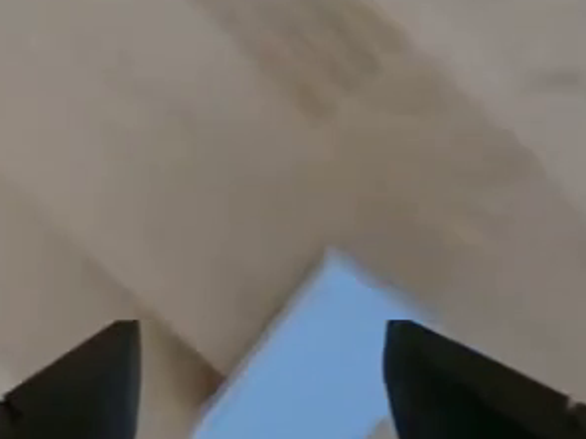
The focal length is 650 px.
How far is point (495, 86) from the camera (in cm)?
14.1
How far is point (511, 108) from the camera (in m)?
0.141
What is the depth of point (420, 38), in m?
0.141
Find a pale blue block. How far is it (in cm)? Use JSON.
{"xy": [300, 408], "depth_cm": 15.6}
